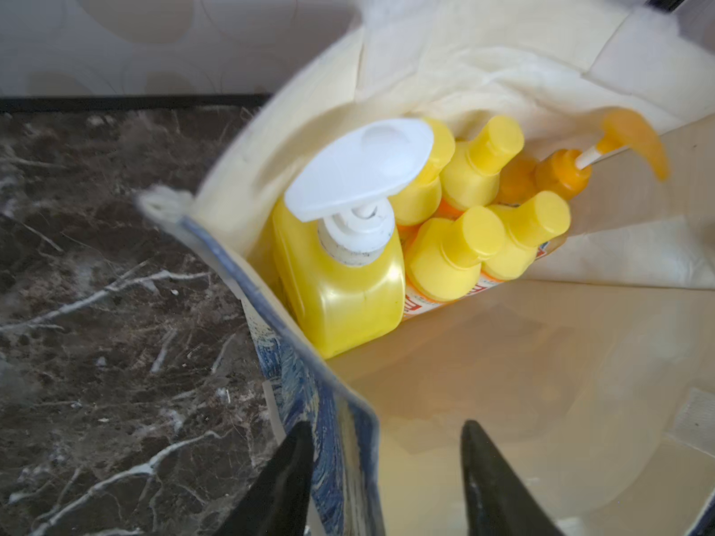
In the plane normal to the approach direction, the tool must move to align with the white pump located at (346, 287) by 20 mm left and 10 mm up.
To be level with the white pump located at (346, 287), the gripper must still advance 70 mm.
